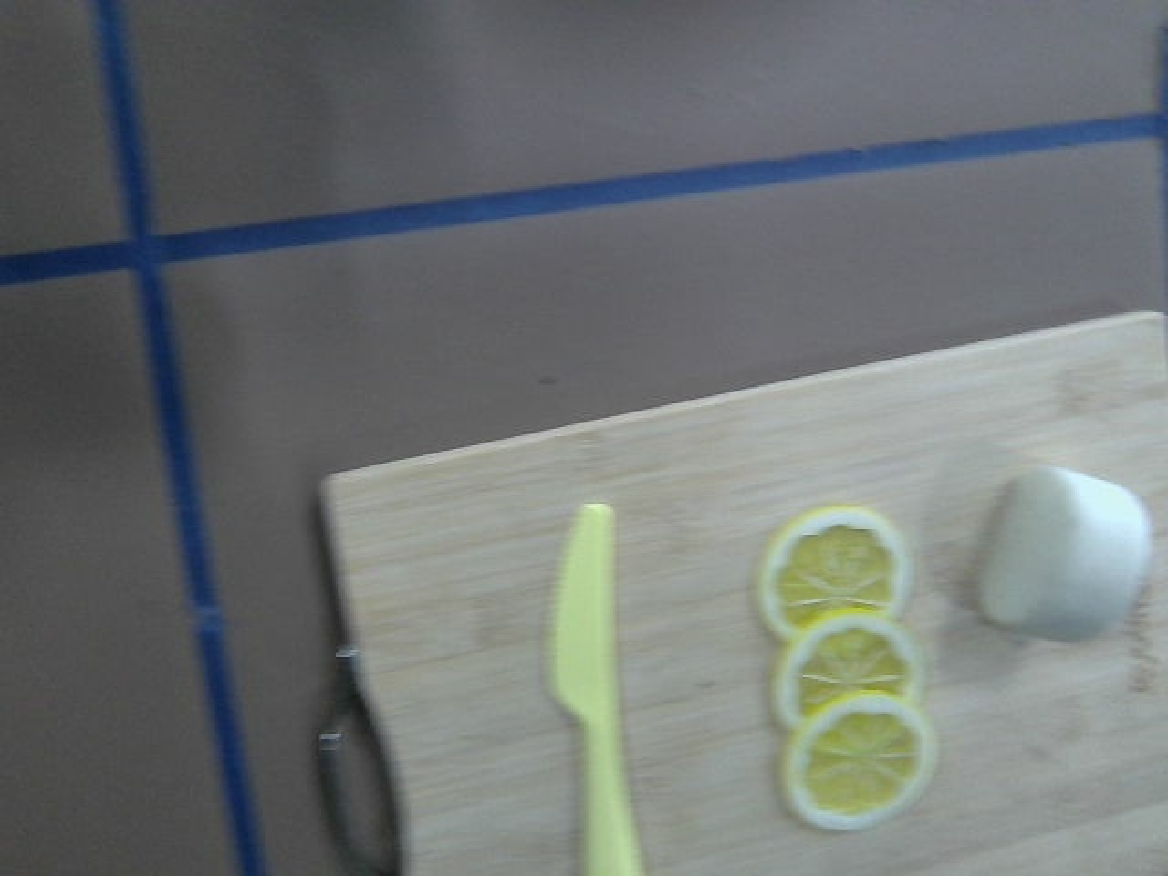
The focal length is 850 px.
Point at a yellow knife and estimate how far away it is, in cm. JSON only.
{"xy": [586, 688], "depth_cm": 32.1}
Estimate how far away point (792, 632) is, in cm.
32.6
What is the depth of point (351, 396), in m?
0.315
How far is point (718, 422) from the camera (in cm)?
31.9
